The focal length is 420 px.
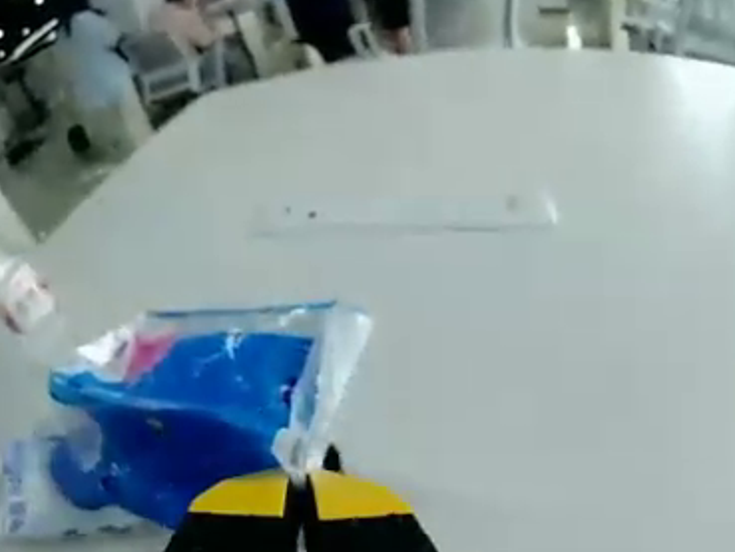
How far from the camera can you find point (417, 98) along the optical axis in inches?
23.94

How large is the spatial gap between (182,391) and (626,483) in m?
0.224

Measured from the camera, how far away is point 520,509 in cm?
18.6

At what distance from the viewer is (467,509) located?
0.193 meters

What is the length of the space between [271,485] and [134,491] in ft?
0.283

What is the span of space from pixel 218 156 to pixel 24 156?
16.082ft

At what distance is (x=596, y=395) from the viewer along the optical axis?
0.223 metres

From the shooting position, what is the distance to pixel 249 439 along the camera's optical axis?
10.5 centimetres

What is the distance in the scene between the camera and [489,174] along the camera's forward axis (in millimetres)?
415

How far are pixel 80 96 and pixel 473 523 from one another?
3.055 metres

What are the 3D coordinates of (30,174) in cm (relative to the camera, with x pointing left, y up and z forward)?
(368.3, 119.5, 352.1)

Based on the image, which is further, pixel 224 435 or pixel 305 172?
pixel 305 172

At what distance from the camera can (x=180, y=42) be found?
2266mm

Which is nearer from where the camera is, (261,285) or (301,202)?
(261,285)

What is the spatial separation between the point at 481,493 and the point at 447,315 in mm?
128

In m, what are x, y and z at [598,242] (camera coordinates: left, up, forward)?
(-0.193, 0.029, 0.314)

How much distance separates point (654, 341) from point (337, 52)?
2369 mm

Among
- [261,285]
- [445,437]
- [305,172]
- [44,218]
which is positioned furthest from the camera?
[44,218]

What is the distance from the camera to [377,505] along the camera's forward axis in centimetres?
8.9

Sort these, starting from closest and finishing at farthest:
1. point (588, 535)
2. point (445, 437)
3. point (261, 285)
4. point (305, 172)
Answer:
point (588, 535) → point (445, 437) → point (261, 285) → point (305, 172)

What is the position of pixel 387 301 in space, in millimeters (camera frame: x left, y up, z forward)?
(-15, -19, 314)

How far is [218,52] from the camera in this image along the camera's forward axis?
2.574 m

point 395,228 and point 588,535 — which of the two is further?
point 395,228
